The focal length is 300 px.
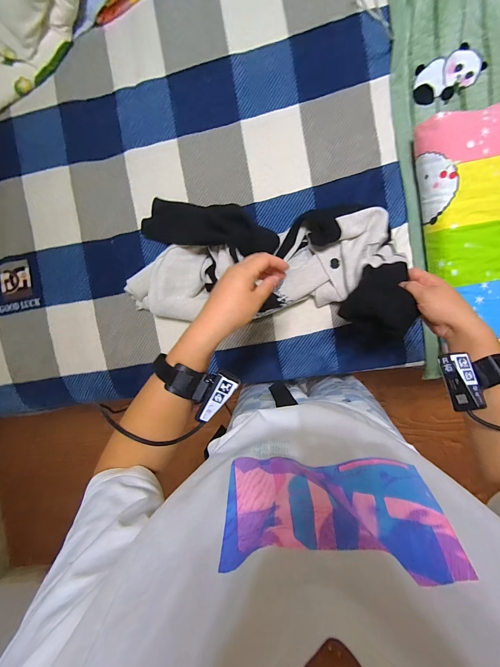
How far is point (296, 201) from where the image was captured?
0.67 meters

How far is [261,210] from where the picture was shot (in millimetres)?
685

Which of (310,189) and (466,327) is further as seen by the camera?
(310,189)

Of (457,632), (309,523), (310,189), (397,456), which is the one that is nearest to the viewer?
(457,632)

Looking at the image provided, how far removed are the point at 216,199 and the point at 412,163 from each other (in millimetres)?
422

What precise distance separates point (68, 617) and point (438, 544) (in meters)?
0.25

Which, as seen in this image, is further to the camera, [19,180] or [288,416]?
[19,180]

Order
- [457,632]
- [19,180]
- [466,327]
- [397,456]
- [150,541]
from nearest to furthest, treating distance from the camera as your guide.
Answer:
[457,632], [150,541], [397,456], [466,327], [19,180]

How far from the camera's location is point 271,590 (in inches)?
7.00

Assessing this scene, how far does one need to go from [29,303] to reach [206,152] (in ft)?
1.94

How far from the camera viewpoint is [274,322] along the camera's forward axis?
0.70 m

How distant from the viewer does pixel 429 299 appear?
41.2 cm

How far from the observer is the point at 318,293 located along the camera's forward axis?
2.111ft

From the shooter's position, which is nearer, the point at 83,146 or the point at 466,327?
the point at 466,327

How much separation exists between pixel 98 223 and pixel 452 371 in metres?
0.79

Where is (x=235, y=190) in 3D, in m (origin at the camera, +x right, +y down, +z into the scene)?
(-0.032, -0.330, 0.690)

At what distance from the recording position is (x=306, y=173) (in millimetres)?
666

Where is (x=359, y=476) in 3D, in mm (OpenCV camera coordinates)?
(102, 133, 278)

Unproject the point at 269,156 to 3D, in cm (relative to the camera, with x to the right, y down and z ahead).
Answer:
(4.5, -40.1, 67.6)

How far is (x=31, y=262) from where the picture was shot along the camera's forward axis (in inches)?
30.38

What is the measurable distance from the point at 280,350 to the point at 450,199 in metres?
0.44

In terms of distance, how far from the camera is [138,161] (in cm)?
70.1

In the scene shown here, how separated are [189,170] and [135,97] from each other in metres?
0.21
